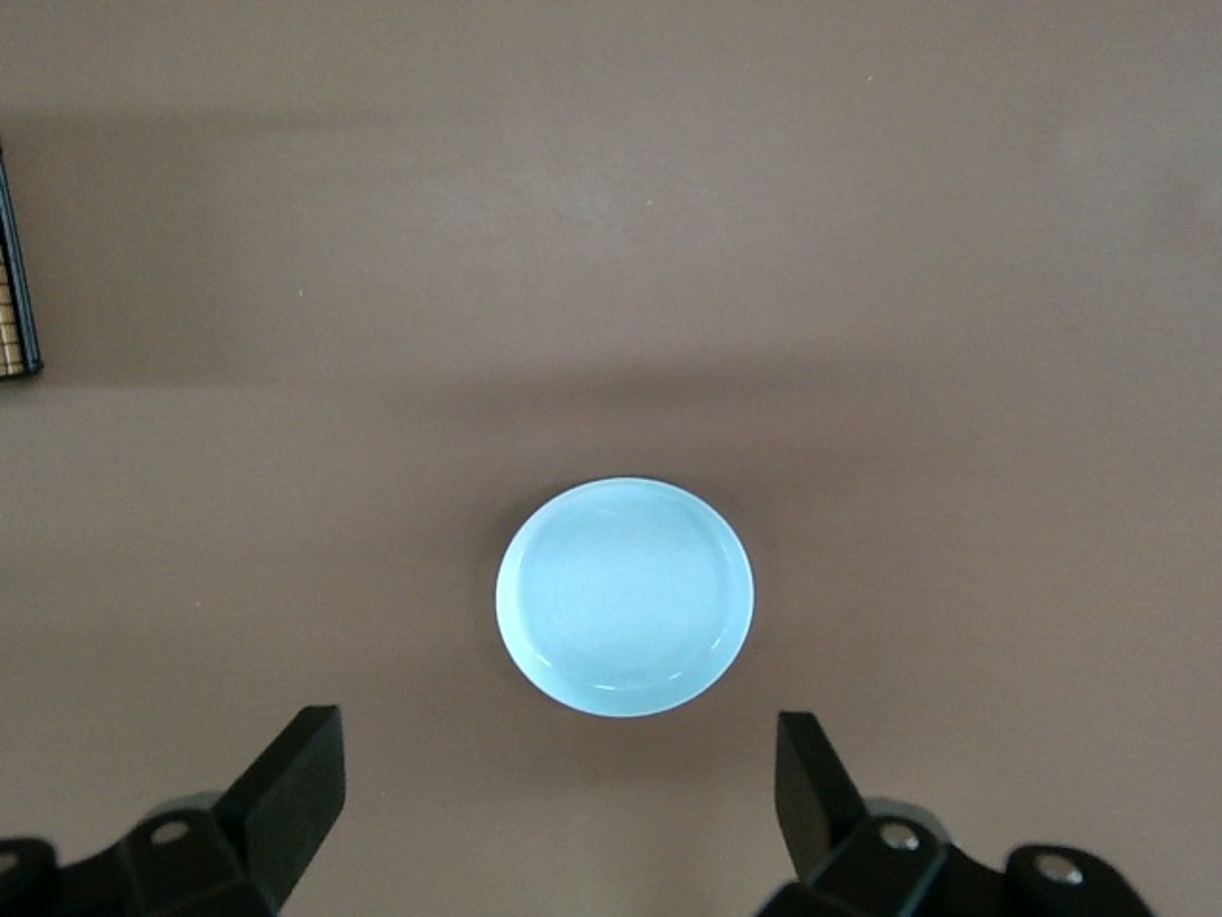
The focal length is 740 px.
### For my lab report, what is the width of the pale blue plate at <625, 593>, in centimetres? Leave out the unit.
19

